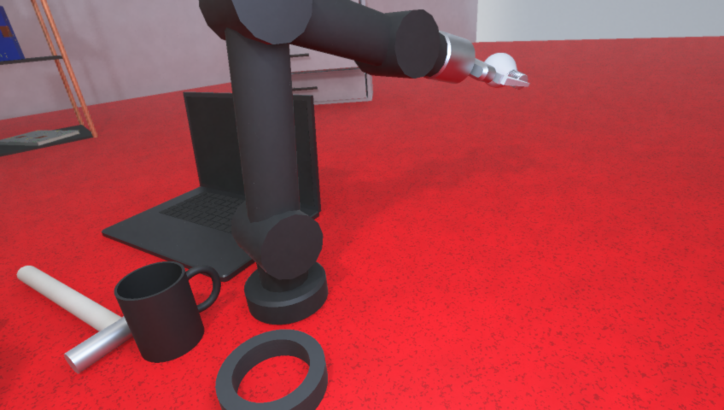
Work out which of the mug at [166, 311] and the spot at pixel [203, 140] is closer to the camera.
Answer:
mug at [166, 311]
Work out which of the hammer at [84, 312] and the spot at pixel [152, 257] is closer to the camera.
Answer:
hammer at [84, 312]
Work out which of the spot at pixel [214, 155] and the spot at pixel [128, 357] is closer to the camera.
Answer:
spot at pixel [128, 357]
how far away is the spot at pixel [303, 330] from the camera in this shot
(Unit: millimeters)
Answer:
454
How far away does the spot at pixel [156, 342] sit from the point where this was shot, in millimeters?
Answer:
415
